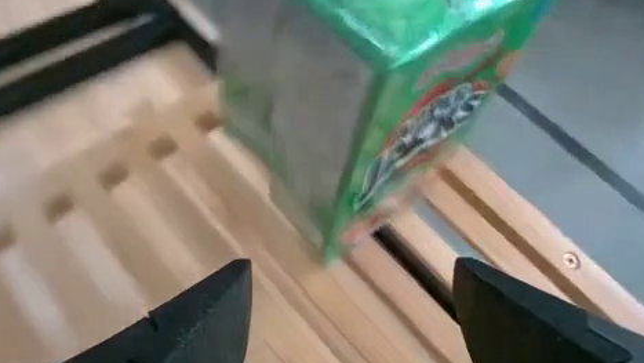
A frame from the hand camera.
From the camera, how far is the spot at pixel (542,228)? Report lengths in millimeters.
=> ~231 millimeters.
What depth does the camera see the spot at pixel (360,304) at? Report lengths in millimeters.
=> ~195 millimeters.
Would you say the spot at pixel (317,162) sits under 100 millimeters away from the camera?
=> No.
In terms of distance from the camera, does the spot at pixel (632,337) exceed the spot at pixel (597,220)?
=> No.
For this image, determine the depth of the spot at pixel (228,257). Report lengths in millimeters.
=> ~198 millimeters.
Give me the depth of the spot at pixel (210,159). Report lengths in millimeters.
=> ~223 millimeters.
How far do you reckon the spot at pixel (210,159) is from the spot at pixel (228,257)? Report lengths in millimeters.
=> ~53 millimeters.
